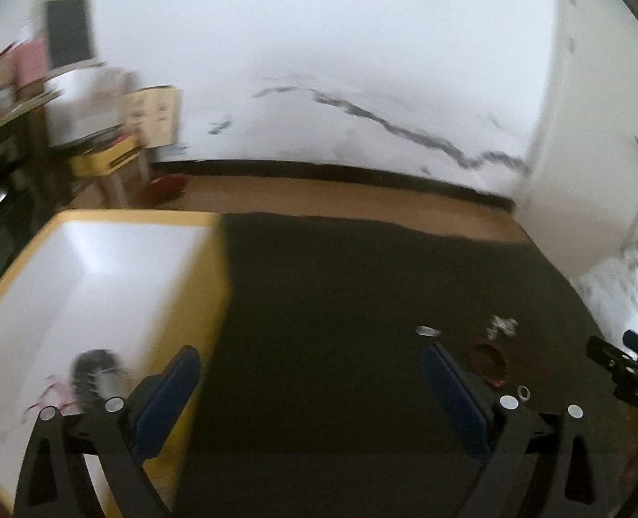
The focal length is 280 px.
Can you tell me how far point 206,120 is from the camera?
51.58 inches

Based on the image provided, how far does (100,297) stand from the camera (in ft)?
0.883

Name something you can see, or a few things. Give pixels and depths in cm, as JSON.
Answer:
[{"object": "dark cloth", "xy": [352, 336], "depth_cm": 28.3}]

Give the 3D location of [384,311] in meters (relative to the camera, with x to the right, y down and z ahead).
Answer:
(0.078, 0.062, 0.313)

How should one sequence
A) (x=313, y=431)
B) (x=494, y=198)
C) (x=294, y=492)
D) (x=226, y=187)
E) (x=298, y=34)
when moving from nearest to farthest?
1. (x=294, y=492)
2. (x=313, y=431)
3. (x=298, y=34)
4. (x=226, y=187)
5. (x=494, y=198)

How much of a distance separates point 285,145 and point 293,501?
1536 mm

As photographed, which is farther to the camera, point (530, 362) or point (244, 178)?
point (244, 178)

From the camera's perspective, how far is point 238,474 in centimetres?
16.3

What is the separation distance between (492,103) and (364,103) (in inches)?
31.50

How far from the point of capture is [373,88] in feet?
4.025

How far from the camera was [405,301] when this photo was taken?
0.327m

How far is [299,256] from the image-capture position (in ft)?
1.225

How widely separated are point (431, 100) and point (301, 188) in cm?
90.4

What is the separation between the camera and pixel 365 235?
425 mm

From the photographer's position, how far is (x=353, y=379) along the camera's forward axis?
24.5cm

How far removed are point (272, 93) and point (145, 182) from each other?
2.737 ft

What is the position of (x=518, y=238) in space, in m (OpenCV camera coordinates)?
(1.259, -0.140, 1.390)

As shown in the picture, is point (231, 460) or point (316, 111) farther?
point (316, 111)
